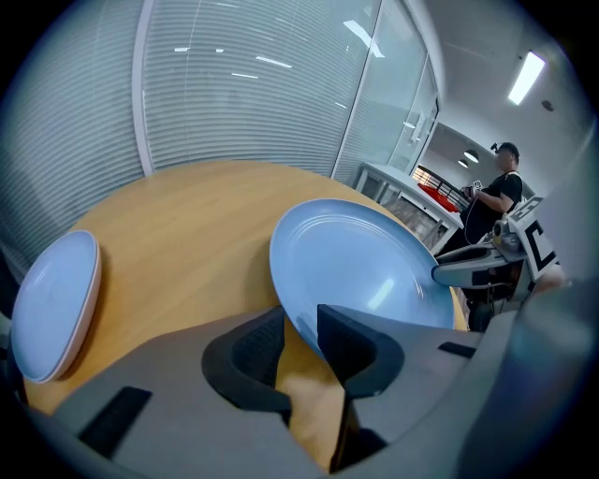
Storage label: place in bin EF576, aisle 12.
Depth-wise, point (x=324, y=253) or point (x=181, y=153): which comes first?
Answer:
point (x=324, y=253)
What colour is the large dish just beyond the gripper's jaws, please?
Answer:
The large dish is light blue.
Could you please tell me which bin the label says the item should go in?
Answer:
The label says it should go in bin EF576.
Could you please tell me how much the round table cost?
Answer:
Sorry, the photo can't show that.
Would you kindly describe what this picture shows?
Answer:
A fisheye view past a gripper's dark jaws shows blue dishes on a round wooden table, with another gripper at the right, glass panels with blinds behind, and a person standing in the background.
